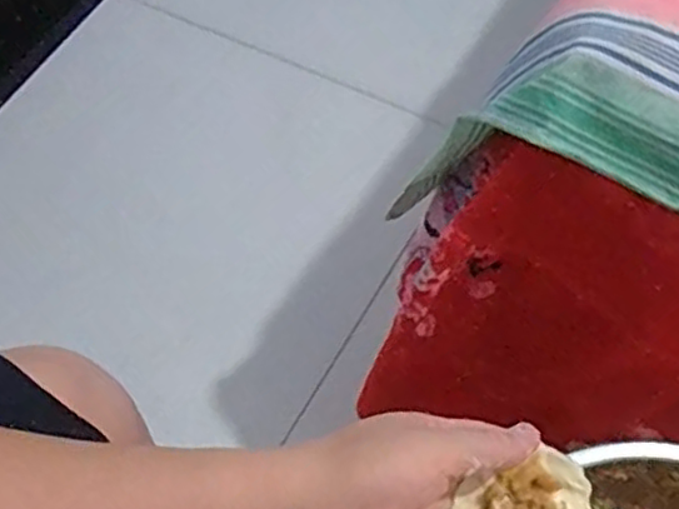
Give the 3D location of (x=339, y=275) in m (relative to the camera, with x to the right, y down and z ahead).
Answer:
(-0.003, 0.026, 0.904)

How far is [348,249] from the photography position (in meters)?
0.917

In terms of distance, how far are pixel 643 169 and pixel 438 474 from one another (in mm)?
221

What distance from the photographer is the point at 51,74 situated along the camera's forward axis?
106.5 cm

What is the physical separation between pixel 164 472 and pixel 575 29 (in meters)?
0.334

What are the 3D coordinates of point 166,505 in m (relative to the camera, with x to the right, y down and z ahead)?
(-0.066, 0.095, 0.284)

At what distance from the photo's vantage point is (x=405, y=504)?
11.85 inches

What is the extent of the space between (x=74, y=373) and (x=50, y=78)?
2.562ft

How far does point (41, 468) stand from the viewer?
282 mm

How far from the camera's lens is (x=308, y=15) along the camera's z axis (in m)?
1.137

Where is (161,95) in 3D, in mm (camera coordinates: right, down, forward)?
(-239, -210, 1026)

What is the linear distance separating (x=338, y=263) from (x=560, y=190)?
1.482 feet

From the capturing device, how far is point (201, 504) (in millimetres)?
287

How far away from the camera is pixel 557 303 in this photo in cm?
55.3

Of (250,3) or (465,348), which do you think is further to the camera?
(250,3)

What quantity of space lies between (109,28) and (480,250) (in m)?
0.766

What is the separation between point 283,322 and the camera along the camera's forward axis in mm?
888

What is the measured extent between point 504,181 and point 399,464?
24.0 cm

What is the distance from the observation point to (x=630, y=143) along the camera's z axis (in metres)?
0.436
